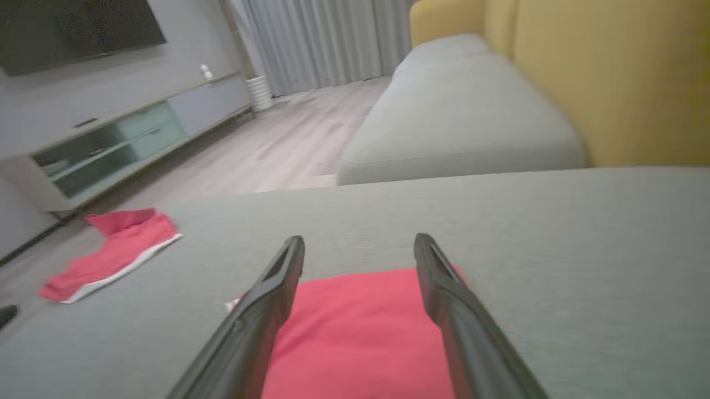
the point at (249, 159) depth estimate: 197.3 centimeters
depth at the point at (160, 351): 29.0 centimeters
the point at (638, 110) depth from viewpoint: 43.5 centimeters
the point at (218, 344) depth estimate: 6.4 centimeters
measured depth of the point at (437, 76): 110.8 centimeters
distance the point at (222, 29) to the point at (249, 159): 216.9 centimeters
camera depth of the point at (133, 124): 188.9 centimeters
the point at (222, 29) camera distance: 303.6 centimeters
